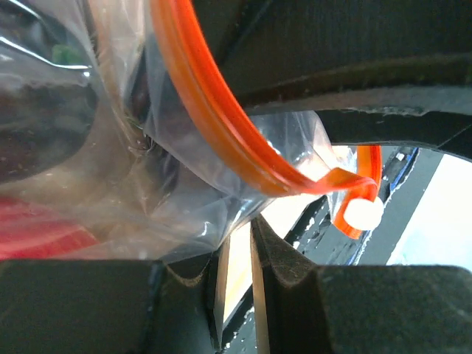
To fit around the white slider, the fingers should spread 1.8 centimeters.
